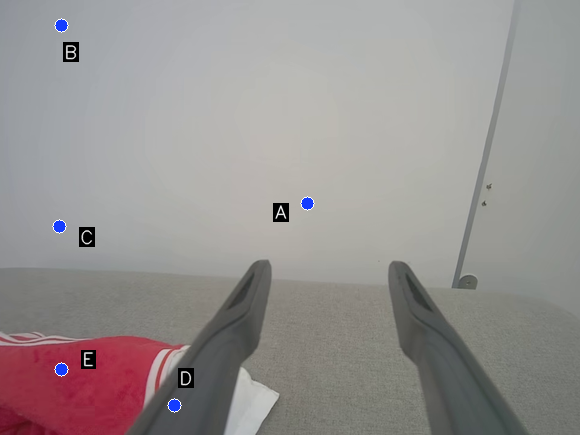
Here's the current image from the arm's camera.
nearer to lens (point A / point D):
point D
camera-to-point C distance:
0.719m
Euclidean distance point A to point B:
0.532m
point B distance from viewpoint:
0.546m
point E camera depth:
0.281m
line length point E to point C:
0.549m
